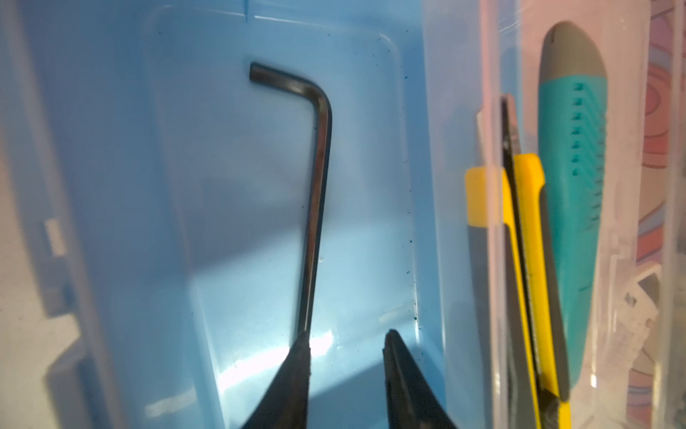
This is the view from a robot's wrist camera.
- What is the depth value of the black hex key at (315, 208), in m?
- 0.141 m.
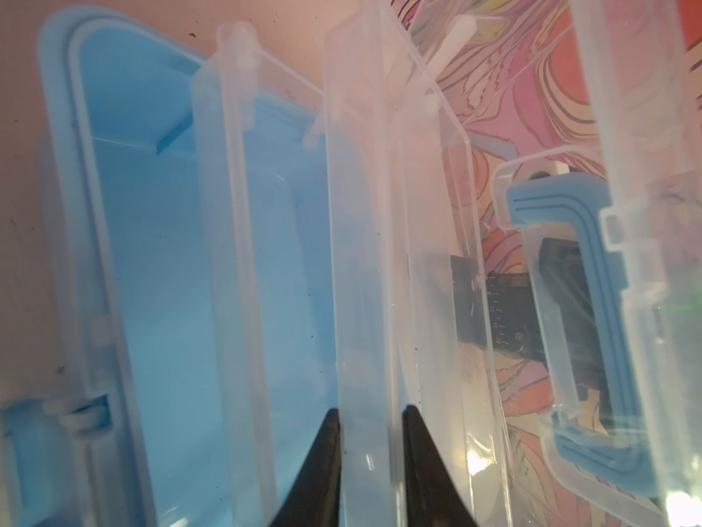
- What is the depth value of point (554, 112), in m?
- 0.430 m.
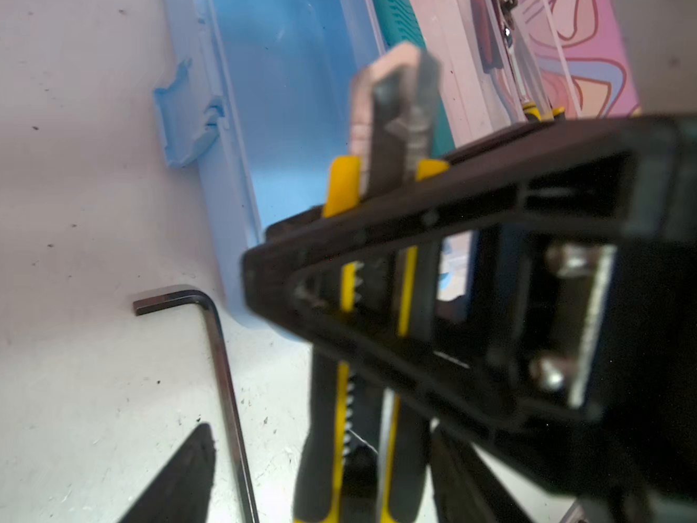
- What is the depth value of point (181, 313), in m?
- 0.205 m.
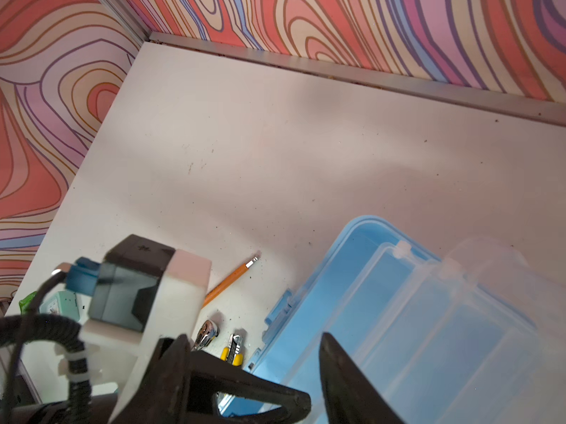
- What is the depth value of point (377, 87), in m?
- 0.361 m.
